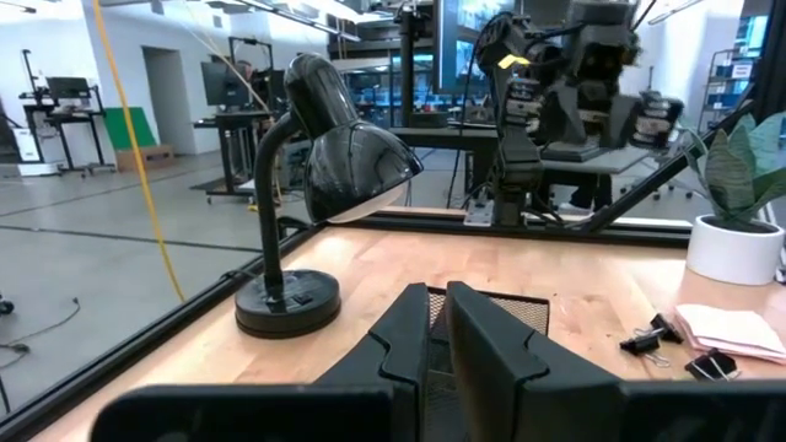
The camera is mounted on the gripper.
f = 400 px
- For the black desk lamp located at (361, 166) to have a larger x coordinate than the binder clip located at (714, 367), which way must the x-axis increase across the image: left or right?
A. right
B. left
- B
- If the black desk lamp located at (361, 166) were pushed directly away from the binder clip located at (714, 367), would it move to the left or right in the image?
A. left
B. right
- A
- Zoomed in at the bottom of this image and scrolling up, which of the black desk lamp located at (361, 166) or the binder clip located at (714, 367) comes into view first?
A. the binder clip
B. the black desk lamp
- A
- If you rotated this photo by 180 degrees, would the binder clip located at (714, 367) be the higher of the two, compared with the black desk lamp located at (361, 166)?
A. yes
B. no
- A
